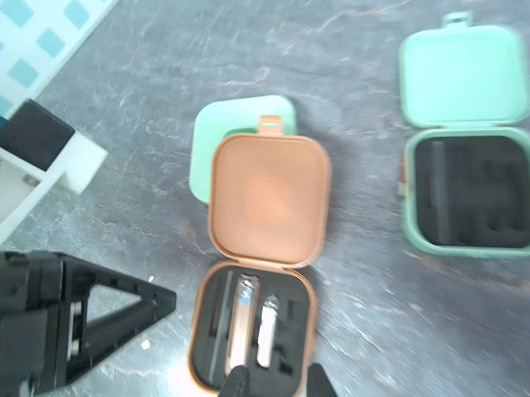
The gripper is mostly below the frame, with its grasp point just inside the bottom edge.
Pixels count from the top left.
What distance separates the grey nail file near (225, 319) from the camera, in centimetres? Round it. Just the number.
25
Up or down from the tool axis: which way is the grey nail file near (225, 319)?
down
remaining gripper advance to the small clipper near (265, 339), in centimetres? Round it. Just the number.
11
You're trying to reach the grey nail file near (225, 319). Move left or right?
left
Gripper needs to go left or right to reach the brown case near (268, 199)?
left
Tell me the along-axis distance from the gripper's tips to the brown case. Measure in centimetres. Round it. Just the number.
18
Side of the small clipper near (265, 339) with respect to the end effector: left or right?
left
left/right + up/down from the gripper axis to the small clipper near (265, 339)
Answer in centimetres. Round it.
left 1, down 10
